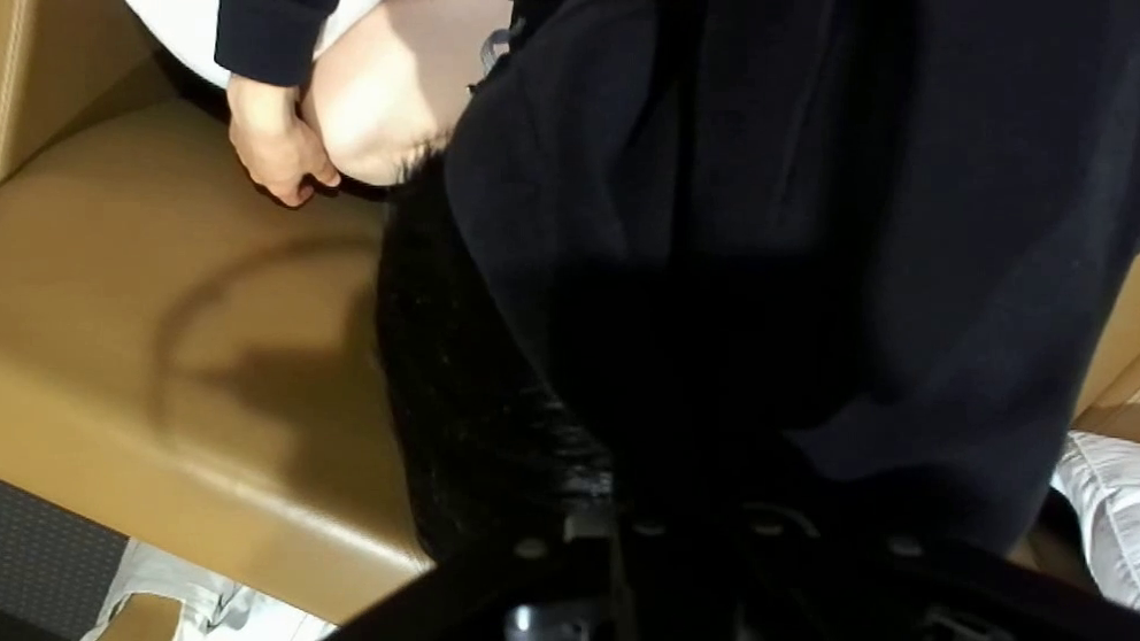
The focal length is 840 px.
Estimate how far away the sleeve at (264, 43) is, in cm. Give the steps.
Physical size: about 7.3 cm
Edges: (216, 43), (315, 43)
Size in pixels = 315 - 216 = 99 px
Distance from the camera = focal length * physical size / size in pixels = 840 * 7.3 / 99 = 61.9 cm
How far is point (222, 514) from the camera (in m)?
0.718
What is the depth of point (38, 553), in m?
1.854
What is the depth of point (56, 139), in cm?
81.2
